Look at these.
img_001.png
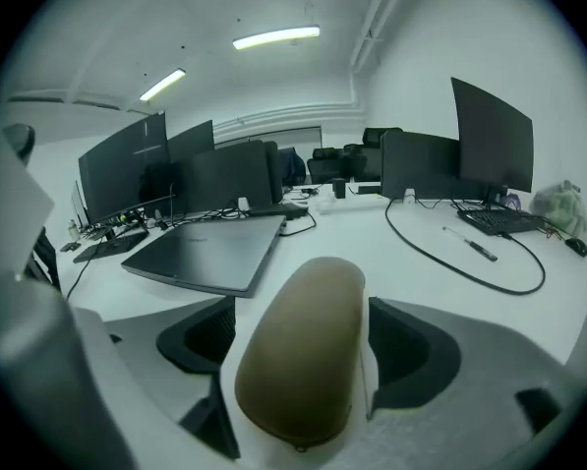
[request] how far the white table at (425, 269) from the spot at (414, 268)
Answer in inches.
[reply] Roughly 0.7 inches in a straight line.
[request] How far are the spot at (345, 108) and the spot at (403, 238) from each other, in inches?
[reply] About 131.8 inches, straight-line.
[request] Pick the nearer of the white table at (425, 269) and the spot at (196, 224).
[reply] The nearer one is the white table at (425, 269).
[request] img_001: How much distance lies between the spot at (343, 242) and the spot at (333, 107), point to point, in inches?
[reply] Best guess: 128.0 inches.
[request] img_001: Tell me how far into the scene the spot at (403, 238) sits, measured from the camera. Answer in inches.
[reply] I'd estimate 10.1 inches.
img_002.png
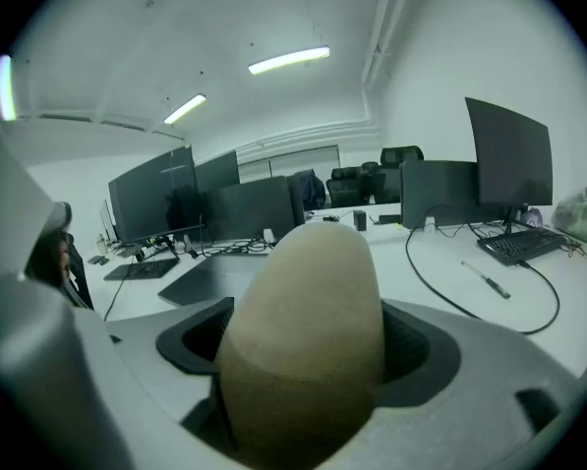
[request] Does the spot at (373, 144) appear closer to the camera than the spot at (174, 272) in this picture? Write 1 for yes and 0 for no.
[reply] 0
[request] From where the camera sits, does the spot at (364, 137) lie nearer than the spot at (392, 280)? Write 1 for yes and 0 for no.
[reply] 0
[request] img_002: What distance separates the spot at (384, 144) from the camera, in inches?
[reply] Roughly 96.9 inches.
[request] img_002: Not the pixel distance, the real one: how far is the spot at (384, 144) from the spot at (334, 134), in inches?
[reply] Just about 45.0 inches.
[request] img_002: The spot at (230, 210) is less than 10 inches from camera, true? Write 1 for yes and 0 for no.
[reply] 0
